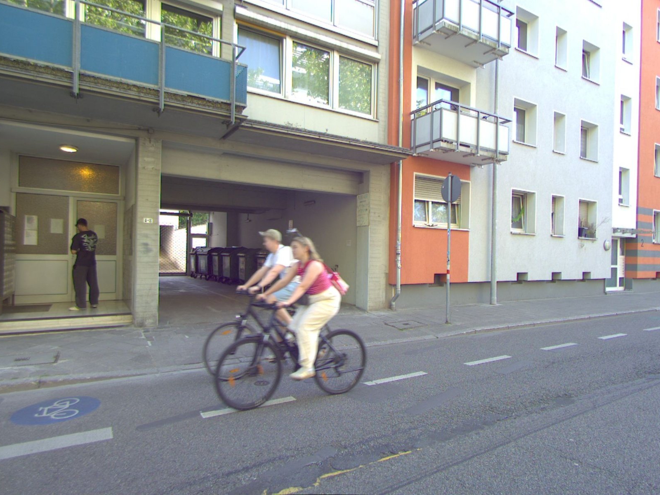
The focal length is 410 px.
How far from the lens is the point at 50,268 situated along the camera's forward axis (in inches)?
344

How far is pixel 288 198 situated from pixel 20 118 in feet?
28.1

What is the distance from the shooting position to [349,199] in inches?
434

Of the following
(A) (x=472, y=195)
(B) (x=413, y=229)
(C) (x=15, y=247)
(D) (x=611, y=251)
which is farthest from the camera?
(D) (x=611, y=251)

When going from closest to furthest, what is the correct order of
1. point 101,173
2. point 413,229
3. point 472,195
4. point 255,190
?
point 101,173 < point 413,229 < point 472,195 < point 255,190

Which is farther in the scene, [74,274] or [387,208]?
[387,208]

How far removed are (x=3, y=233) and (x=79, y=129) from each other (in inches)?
121

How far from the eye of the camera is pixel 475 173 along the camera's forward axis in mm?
11871

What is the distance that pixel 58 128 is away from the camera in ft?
22.8

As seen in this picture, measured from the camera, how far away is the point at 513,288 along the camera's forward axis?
13.2 m

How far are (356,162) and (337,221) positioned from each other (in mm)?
2127

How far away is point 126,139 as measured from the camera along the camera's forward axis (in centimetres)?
752

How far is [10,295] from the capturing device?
27.4 feet

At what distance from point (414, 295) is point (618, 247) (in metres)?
11.9

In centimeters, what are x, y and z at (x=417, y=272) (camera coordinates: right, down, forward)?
(231, 65, 1074)

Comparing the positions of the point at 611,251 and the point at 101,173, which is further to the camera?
the point at 611,251

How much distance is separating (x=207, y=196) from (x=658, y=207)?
19.1 m

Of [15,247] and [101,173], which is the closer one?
[15,247]

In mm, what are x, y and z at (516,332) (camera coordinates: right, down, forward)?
(3721, 1632, 8145)

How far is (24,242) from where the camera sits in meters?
8.51

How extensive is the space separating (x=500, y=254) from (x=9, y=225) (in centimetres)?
1263

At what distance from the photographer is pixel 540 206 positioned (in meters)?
13.6

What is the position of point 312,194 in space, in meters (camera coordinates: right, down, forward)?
(-0.56, -1.61, 12.80)
